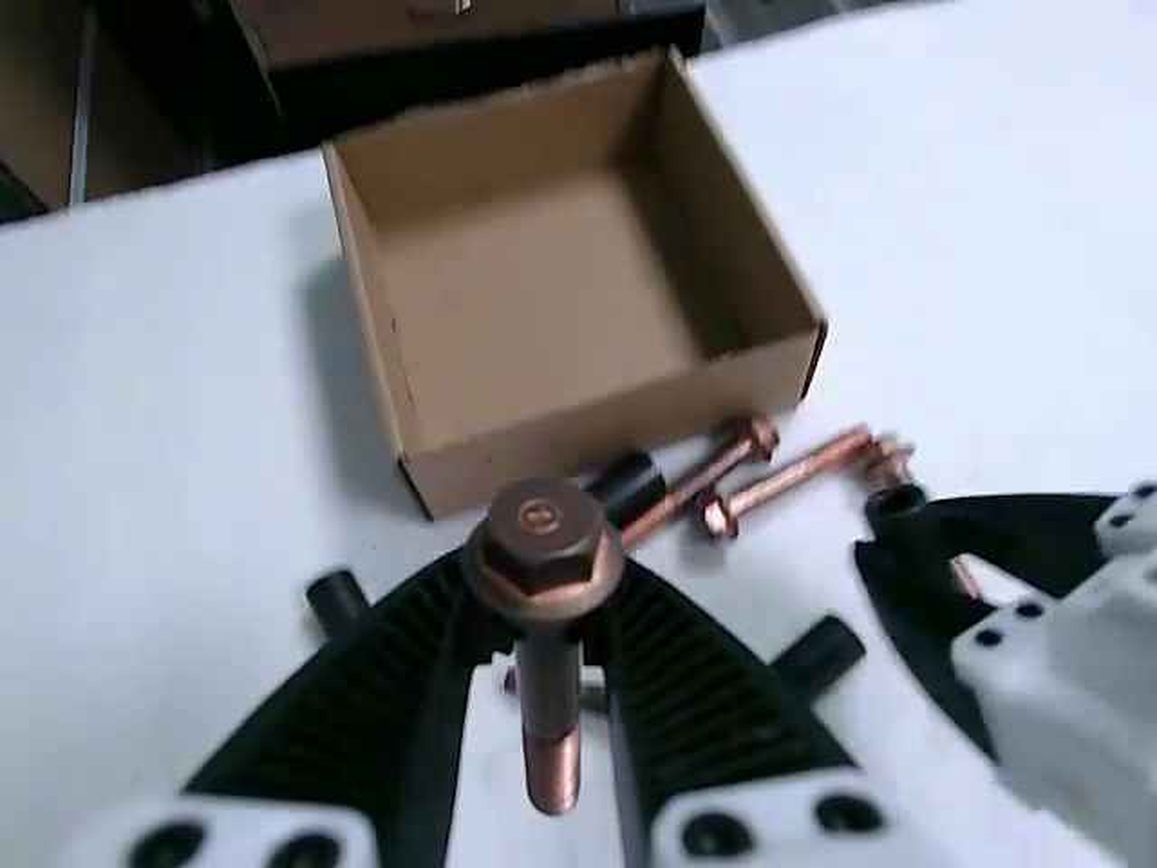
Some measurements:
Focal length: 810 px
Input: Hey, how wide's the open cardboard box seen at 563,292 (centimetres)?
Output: 15.9cm
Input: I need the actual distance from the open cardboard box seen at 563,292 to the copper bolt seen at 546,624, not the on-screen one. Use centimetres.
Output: 27.5cm
